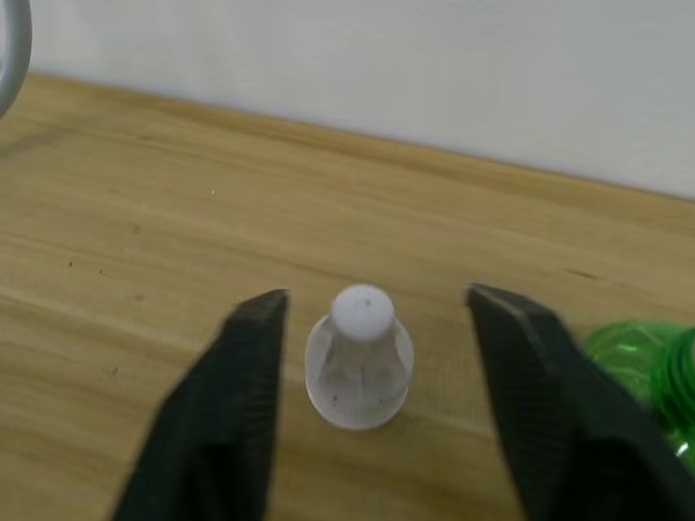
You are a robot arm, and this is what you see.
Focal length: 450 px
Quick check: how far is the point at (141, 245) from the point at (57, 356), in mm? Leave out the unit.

43

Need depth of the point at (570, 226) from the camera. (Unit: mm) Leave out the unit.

168

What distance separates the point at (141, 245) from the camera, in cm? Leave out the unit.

15.1

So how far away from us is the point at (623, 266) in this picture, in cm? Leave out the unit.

15.7

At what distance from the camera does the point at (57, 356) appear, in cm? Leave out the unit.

12.5

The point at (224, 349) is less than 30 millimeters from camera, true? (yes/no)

no

